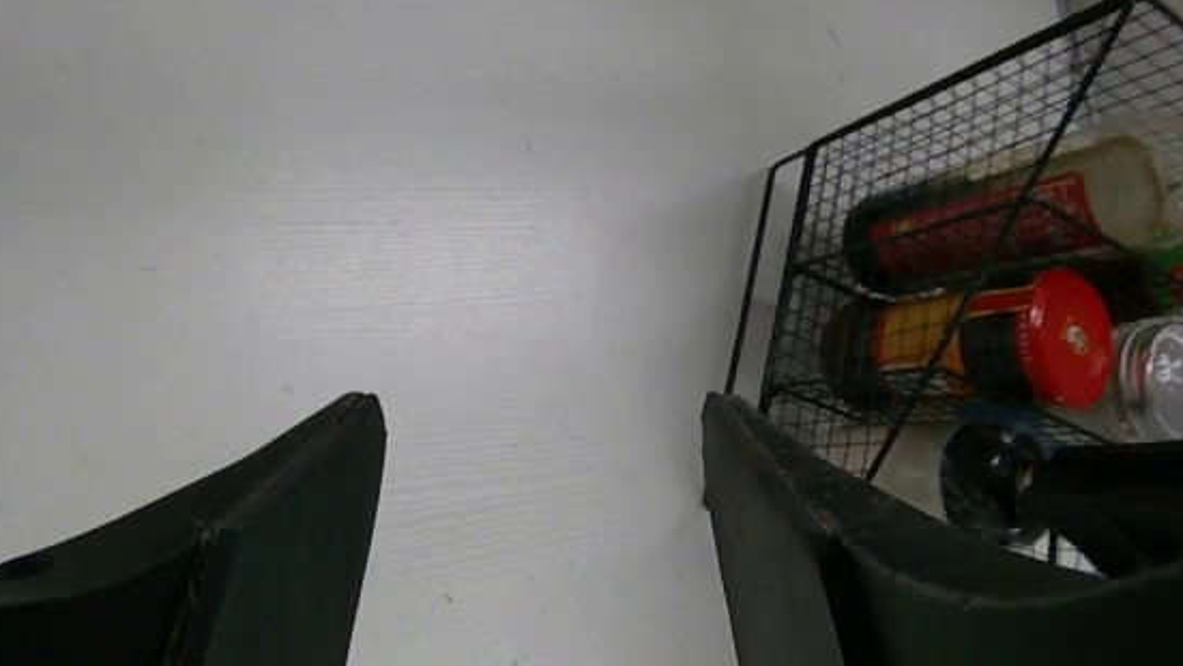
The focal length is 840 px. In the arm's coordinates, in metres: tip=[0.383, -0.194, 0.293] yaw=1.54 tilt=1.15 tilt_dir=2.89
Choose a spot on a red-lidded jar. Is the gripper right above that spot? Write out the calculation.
Red-lidded jar: at (1033, 342)
Where the gripper would land: (308, 465)
Gap right in the image ~ 0.282 m
Gap up in the image ~ 0.050 m
Image right, in the arm's axes = (cos(yaw), sin(yaw)) = (cos(1.54), sin(1.54)) = (0.031, 1.000)
Image up, in the arm's axes = (-sin(yaw), cos(yaw)) = (-1.000, 0.031)
Move = gap right * image right + gap up * image up = 0.282 * (0.031, 1.000) + 0.050 * (-1.000, 0.031) = (-0.041, 0.284) m
Goal = tip + move = (0.383, -0.194) + (-0.041, 0.284) = (0.342, 0.090) m
Length of the move = sqrt((-0.041)**2 + 0.284**2) = 0.287 m
Lined up (within 0.02 m)? 0.287 >= 0.02, so no
